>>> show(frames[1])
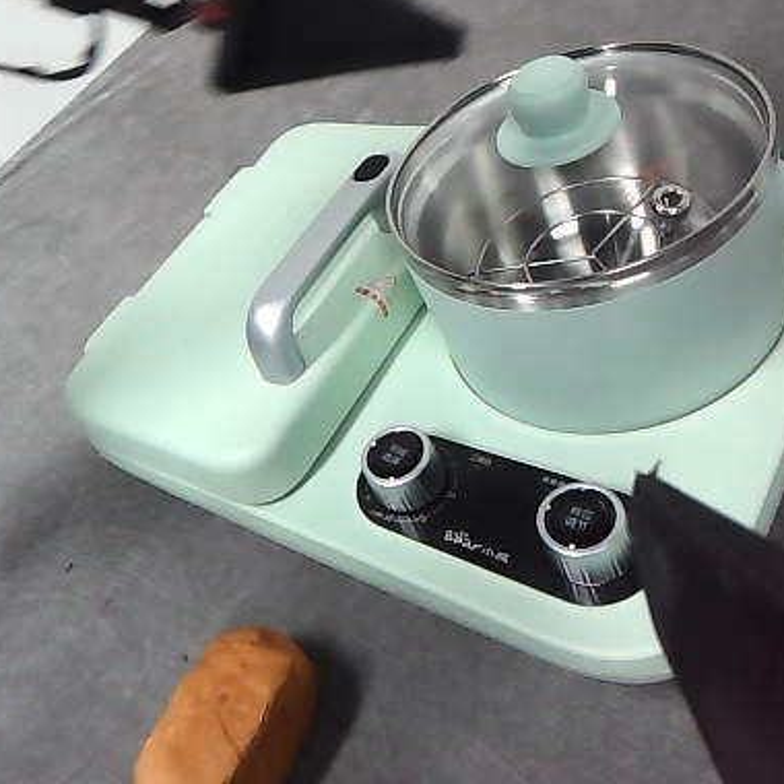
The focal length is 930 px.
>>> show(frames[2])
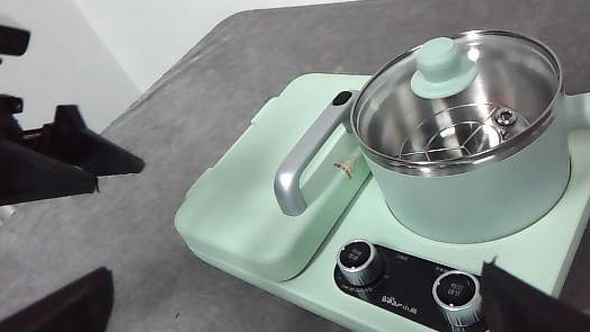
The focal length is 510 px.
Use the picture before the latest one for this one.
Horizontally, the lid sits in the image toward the right.
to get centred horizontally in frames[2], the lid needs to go left.
